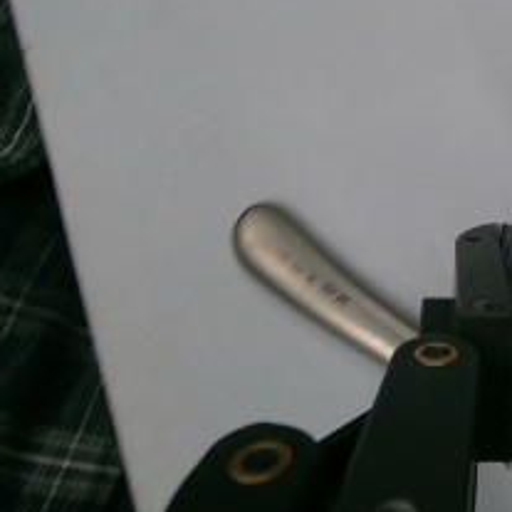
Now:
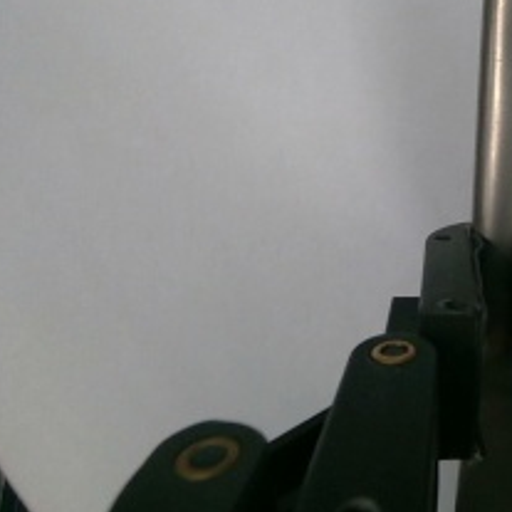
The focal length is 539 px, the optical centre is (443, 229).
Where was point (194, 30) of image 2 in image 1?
[434, 36]
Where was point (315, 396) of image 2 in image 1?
hidden
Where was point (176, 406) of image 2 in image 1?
[335, 382]
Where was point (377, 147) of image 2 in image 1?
out of view
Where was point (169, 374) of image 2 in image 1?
[336, 346]
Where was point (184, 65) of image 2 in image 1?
[418, 62]
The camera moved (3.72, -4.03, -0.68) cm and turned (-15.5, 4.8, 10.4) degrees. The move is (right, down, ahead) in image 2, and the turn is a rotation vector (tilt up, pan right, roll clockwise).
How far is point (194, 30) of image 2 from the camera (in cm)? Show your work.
Same point in image 1: (434, 36)
Lens distortion: small
Without the rotation = (434, 36) rotated by (15.5, -4.8, -10.4) degrees = (329, -143)
Disparity in y = -143 − 30 = -173 px
Pixels from centre = -143 − 229 = -372 px
Depth = (focal length × move down − pixels from centre × move ahead) ÷ disparity = (539 × (-4.03) − (-372) × (-0.68)) ÷ (-173) = (-2172.17 − 252.96) ÷ (-173) = -2425.13 ÷ (-173) = 14.0 cm
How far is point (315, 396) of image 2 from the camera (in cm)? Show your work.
Same point in image 1: hidden, so can't triangulate
Estimated depth ≈ 13.9 cm
